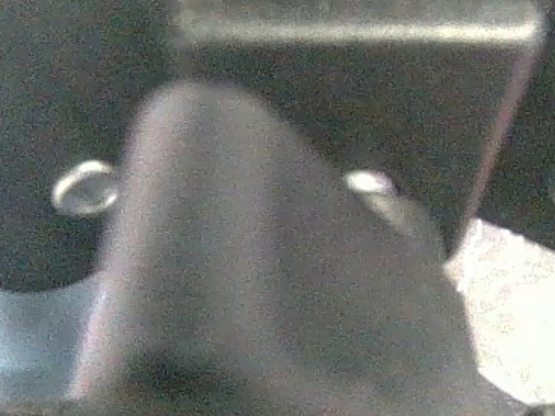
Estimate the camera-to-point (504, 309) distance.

Its depth is about 32.3 cm.

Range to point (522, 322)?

Close to 31.8 cm.

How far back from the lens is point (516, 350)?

Around 31.0 cm.

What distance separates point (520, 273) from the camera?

The depth is 33.3 cm.

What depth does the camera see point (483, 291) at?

Somewhere near 32.9 cm.

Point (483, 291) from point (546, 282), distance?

Straight line: 3.8 cm.

